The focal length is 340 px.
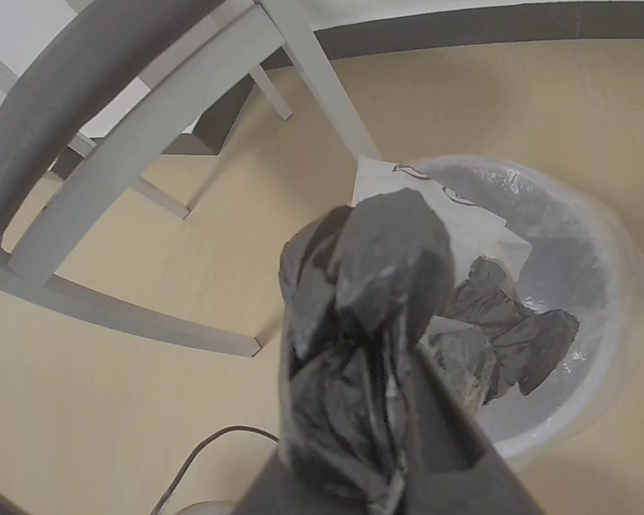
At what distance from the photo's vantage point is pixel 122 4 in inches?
8.42

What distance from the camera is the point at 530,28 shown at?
0.471 m

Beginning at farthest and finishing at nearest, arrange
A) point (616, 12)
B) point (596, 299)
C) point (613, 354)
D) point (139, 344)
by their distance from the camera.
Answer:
point (139, 344) > point (616, 12) > point (596, 299) > point (613, 354)

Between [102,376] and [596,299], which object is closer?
[596,299]

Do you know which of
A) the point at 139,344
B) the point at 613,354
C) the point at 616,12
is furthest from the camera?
the point at 139,344

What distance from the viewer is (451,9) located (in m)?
0.503

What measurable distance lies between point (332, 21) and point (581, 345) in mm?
746

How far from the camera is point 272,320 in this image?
579mm

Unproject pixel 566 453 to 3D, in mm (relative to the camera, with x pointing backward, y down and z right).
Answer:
(-334, 259, 277)

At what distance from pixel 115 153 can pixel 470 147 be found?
19.95 inches

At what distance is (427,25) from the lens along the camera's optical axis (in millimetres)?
555

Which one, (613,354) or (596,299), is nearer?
(613,354)

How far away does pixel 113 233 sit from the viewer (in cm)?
88.4

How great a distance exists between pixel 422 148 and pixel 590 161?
285 millimetres

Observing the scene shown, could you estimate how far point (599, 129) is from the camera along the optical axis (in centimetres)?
40.5

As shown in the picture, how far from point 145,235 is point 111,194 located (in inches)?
24.01

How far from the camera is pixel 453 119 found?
1.763ft

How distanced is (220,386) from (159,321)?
224mm

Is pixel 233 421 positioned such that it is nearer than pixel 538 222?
No

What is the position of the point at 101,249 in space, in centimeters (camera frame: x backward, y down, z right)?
(-88.6, 0.5, -61.5)

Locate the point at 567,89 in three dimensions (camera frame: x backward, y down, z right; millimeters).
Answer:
(-445, -279, 434)

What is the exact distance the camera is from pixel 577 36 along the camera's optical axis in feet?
1.448

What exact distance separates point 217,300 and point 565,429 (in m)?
0.581
